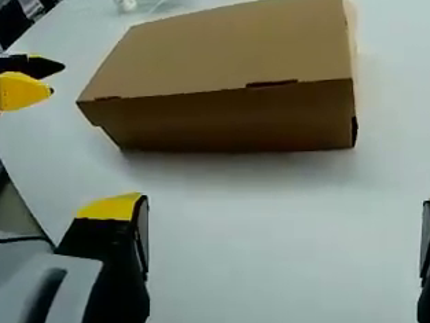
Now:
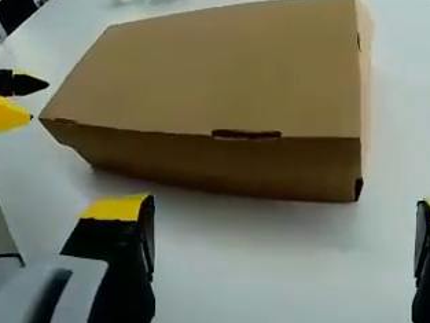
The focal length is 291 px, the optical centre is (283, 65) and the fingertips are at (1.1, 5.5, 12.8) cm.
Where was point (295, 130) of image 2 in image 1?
[303, 78]
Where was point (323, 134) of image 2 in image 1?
[323, 78]
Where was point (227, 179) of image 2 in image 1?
[239, 136]
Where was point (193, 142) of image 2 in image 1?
[211, 100]
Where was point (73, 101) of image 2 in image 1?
[113, 81]
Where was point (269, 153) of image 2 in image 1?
[278, 101]
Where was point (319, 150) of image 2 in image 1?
[320, 93]
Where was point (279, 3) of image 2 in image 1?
[277, 0]
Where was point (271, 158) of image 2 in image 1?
[279, 107]
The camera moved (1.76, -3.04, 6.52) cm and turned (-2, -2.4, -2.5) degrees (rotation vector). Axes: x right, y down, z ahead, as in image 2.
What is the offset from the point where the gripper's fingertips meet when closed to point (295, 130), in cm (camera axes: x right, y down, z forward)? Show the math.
In image 1: (303, 78)
Lens distortion: small
With the camera's turn undone = (303, 78) rotated by (2, 2.4, 2.5) degrees = (315, 69)
Disparity in y = 69 − 130 = -61 px
Pixels from centre = 69 − 65 = 4 px
Depth = (focal length × move down − pixels from centre × move ahead) ÷ disparity = (291 × (-3.04) − 4 × 6.52) ÷ (-61) = (-884.64 − 26.08) ÷ (-61) = -910.72 ÷ (-61) = 14.9 cm
Right of the camera = (x − centre x) × depth ÷ focal length = (295 − 283) × 14.9 ÷ 291 = 0.6 cm
Down from the camera = (y − centre y) × depth ÷ focal length = (130 − 65) × 14.9 ÷ 291 = 3.3 cm
Offset = (right, down, depth) − fingertips = (0.6, 3.3, 14.9) − (1.1, 5.5, 12.8) = (-0.5, -2.2, 2.1) cm
Between the fingers? no
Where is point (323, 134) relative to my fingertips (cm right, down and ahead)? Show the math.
In image 1: (323, 78)
Lens distortion: small
With the camera's turn undone = (323, 78) rotated by (2, 2.4, 2.5) degrees = (335, 70)
Disparity in y = 70 − 134 = -64 px
Pixels from centre = 70 − 65 = 5 px
Depth = (focal length × move down − pixels from centre × move ahead) ÷ disparity = (291 × (-3.04) − 5 × 6.52) ÷ (-64) = (-884.64 − 32.6) ÷ (-64) = -917.24 ÷ (-64) = 14.3 cm
Right of the camera = (x − centre x) × depth ÷ focal length = (323 − 283) × 14.3 ÷ 291 = 2.0 cm
Down from the camera = (y − centre y) × depth ÷ focal length = (134 − 65) × 14.3 ÷ 291 = 3.4 cm
Offset = (right, down, depth) − fingertips = (2.0, 3.4, 14.3) − (1.1, 5.5, 12.8) = (0.9, -2.1, 1.5) cm
Between the fingers? no
